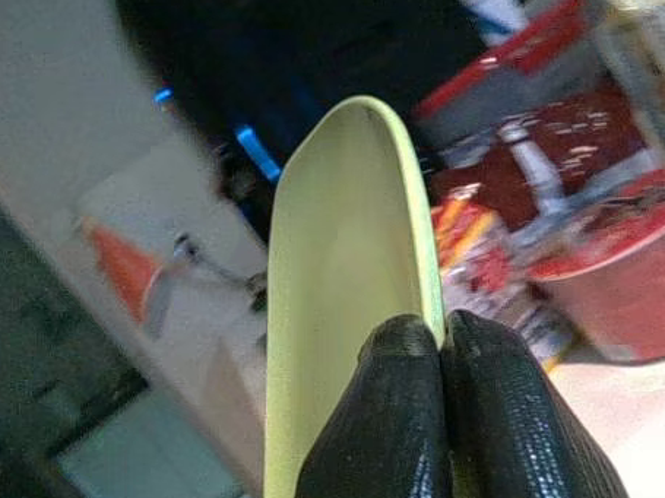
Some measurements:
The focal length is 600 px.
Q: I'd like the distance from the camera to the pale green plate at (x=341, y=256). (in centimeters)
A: 20.4
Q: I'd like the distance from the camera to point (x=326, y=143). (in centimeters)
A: 20.9
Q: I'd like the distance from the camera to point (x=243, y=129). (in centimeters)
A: 58.5
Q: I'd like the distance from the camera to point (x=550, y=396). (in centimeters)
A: 6.8
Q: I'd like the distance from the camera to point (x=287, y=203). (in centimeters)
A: 24.3
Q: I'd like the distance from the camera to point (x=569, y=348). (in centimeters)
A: 43.2
